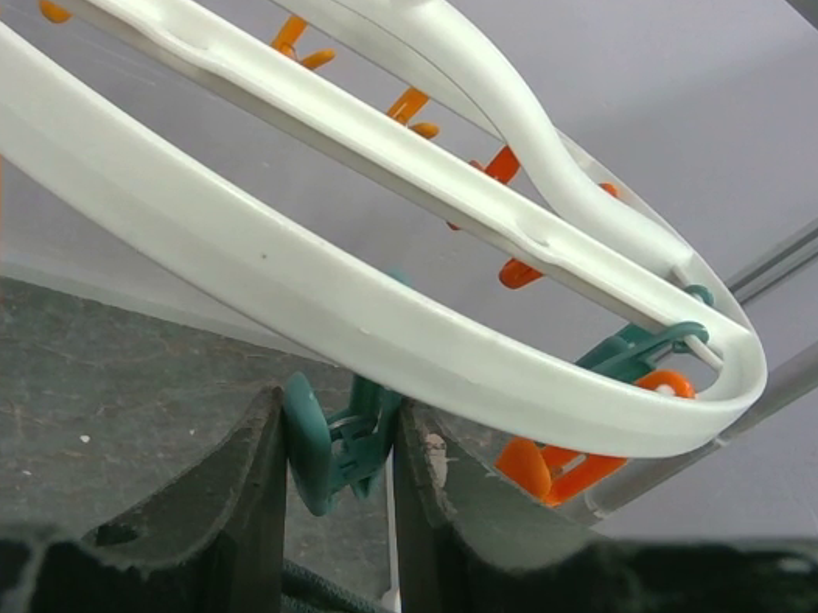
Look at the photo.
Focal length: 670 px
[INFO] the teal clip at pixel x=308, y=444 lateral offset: Left: 7 mm.
